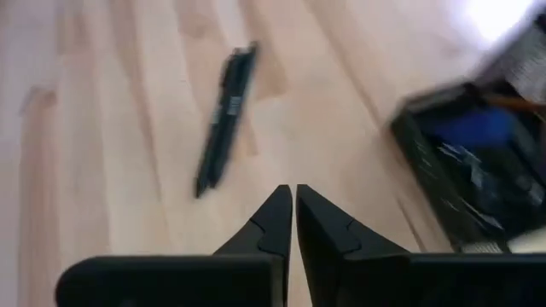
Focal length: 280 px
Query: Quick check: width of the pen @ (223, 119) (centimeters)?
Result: Around 2.3 centimeters across.
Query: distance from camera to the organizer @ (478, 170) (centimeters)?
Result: I'd say 18.5 centimeters.
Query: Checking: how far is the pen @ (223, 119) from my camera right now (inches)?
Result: Around 9.4 inches.
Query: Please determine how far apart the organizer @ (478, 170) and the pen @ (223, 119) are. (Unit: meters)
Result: Approximately 0.192 meters.
